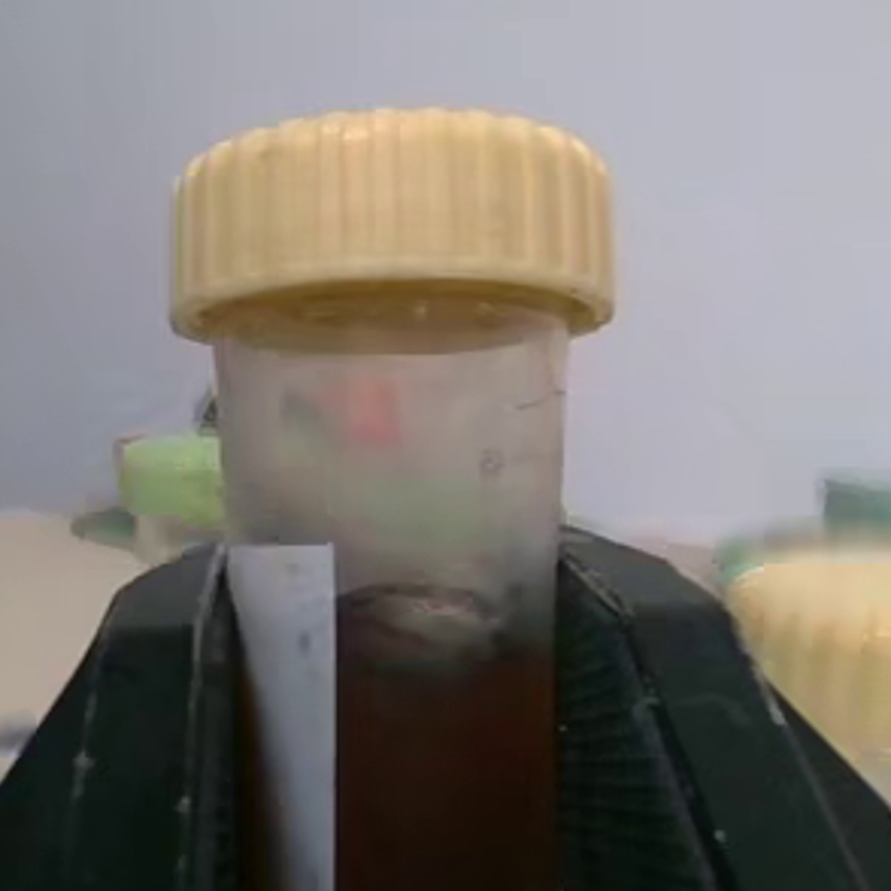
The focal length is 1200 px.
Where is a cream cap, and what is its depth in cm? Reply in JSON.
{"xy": [350, 198], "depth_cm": 7.2}
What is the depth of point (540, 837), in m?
0.084
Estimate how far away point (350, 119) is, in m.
0.074
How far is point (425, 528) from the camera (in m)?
0.078
